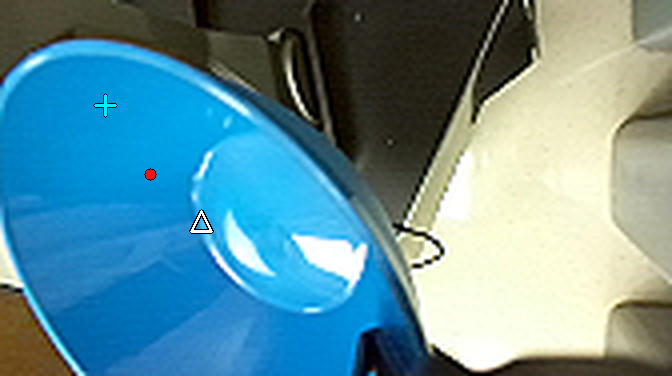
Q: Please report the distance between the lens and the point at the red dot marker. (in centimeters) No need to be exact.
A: 18 centimeters.
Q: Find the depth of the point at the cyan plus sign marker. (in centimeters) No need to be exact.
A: 15 centimeters or so.
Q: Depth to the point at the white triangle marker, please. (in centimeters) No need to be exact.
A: Approximately 20 centimeters.
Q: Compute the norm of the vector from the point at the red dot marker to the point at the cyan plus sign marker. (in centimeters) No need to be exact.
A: 4 centimeters
